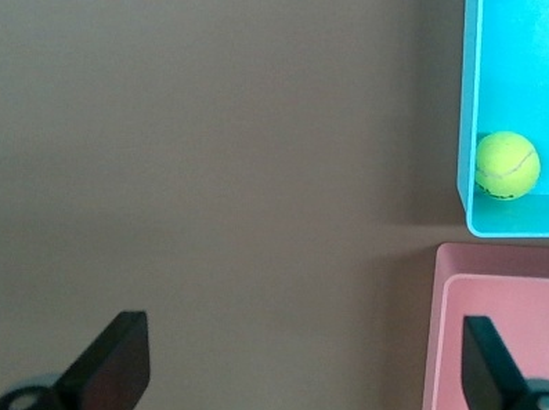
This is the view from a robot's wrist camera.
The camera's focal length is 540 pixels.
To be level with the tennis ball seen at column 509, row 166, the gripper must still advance 33.6 cm.
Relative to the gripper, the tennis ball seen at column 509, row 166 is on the right.
